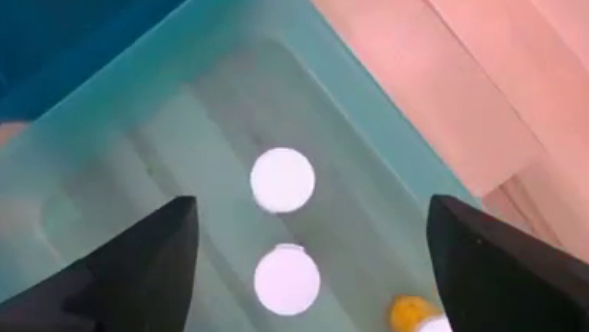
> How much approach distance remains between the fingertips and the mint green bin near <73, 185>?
Around 15.0 cm to go.
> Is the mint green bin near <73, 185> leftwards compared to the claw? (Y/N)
Y
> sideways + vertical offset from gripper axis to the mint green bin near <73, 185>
Shift 11.4 cm to the left and 6.9 cm down.
